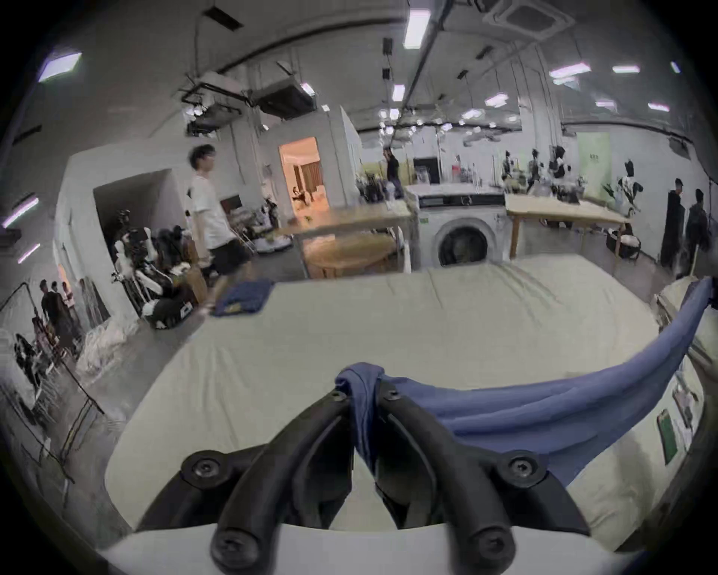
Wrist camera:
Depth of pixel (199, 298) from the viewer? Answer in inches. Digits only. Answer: 91.3
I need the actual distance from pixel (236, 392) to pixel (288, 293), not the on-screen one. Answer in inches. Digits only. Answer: 20.5
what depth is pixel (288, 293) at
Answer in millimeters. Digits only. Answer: 909
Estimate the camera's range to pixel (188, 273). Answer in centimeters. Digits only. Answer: 220.3
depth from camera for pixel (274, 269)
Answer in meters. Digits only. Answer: 2.839
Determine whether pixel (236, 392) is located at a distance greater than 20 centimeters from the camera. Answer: Yes.
